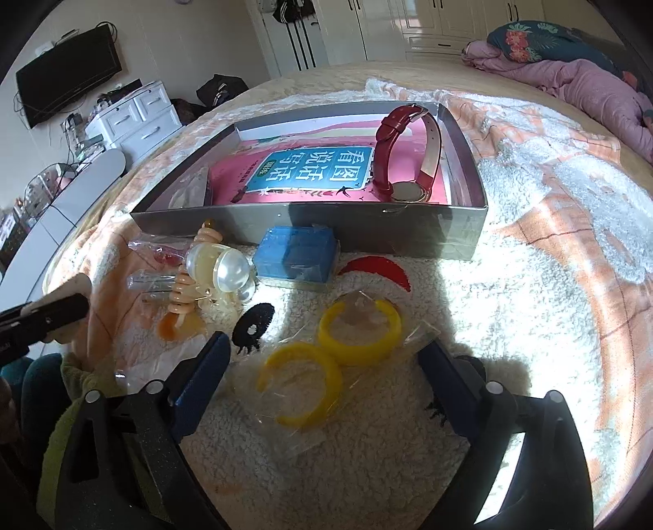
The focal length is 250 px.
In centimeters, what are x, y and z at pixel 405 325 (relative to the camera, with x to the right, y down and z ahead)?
(3.9, 2.8, 11.4)

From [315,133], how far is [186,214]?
0.214 m

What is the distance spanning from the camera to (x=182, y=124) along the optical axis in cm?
130.0

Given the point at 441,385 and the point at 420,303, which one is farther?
the point at 420,303

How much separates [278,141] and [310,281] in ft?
0.836

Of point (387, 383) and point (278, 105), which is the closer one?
point (387, 383)

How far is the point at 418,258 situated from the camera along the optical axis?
0.464ft

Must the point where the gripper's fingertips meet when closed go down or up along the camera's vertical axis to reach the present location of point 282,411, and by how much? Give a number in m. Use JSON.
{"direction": "down", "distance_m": 0.026}

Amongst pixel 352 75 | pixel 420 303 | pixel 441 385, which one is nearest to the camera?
pixel 441 385

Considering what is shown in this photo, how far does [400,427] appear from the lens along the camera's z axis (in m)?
0.083

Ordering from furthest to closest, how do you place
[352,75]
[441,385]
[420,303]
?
1. [352,75]
2. [420,303]
3. [441,385]

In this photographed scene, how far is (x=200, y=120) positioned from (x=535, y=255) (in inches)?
36.82

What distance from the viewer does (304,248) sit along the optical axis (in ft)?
0.432

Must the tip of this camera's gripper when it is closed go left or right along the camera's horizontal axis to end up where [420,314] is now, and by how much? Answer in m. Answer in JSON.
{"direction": "right", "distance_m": 0.047}

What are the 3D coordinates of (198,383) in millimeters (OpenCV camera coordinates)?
(-46, 42, 76)

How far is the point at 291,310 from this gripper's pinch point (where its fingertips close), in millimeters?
24

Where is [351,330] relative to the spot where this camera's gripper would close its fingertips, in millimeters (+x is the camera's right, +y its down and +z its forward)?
(11, -8, -18)

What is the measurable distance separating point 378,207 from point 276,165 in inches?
6.52

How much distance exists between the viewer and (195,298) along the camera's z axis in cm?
13.3

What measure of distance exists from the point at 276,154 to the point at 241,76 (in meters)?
2.926

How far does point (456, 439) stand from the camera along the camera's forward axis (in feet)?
0.238

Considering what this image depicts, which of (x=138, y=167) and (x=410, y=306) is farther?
(x=138, y=167)

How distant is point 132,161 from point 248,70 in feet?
6.907

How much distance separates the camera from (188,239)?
0.525 ft

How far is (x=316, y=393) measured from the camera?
9.2 cm

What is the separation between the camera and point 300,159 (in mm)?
242

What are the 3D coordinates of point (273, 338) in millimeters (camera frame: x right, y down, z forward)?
(-27, 37, 124)
